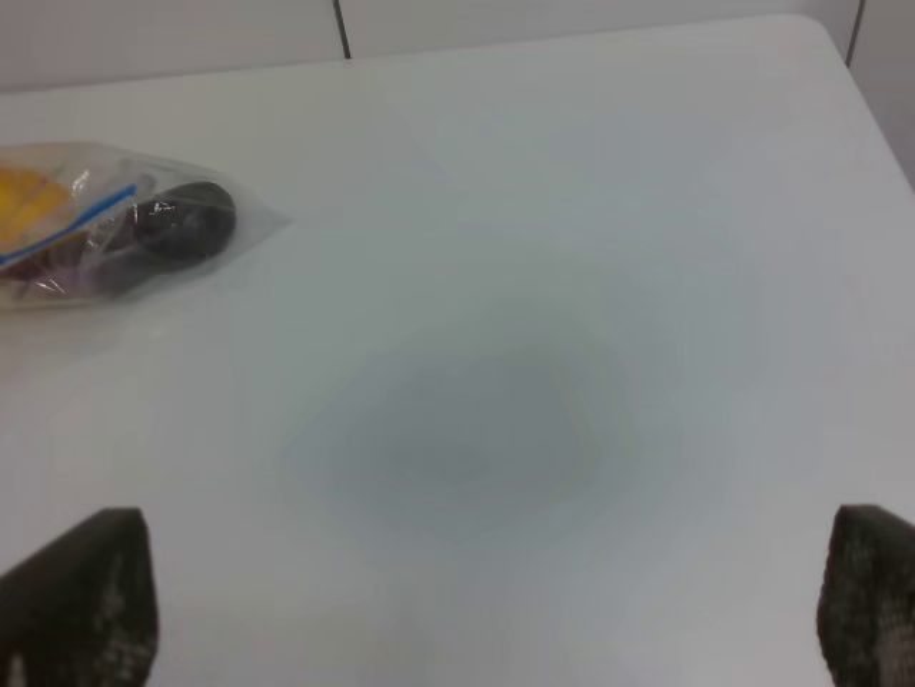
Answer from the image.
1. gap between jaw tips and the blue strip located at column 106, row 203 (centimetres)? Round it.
45 cm
